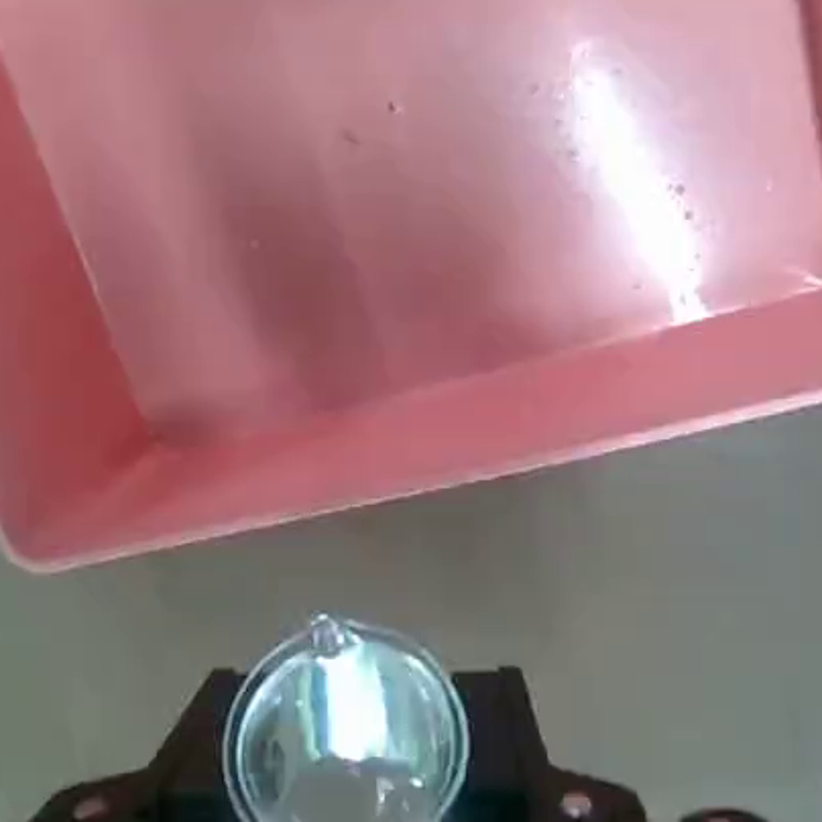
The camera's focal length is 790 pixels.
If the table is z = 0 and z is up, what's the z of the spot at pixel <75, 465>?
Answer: Its height is 5.4 centimetres.
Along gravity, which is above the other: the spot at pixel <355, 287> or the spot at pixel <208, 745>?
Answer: It's the spot at pixel <208, 745>.
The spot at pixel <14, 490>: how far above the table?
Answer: It's 9.0 centimetres up.
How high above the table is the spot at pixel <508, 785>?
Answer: Its height is 23.5 centimetres.
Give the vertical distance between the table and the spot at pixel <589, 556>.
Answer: It's 0.0 centimetres up.
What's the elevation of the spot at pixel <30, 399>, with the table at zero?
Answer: It's 6.4 centimetres up.
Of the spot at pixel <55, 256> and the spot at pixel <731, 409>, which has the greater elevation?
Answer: It's the spot at pixel <731, 409>.
